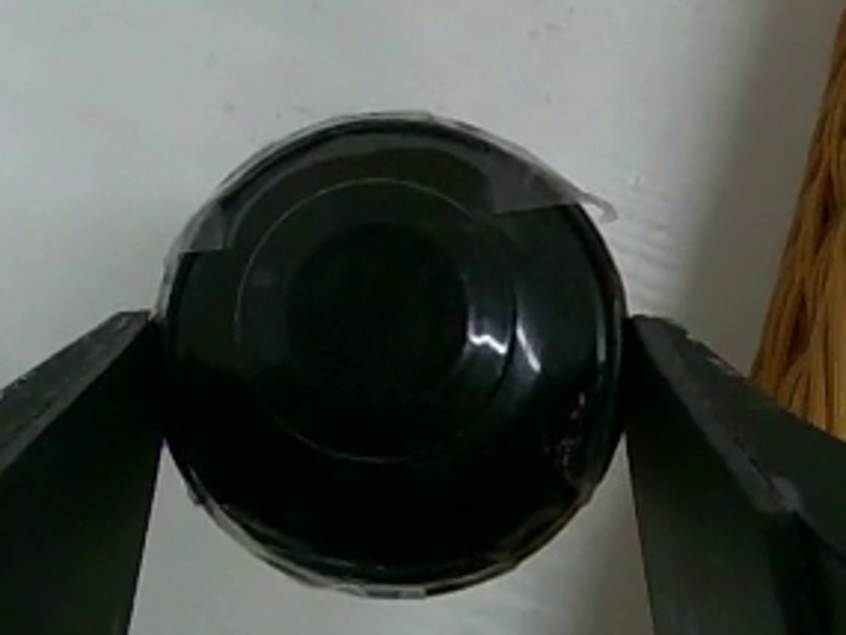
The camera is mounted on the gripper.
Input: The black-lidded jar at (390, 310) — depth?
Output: 5.0 in
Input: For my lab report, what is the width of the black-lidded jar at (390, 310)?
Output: 2.1 in
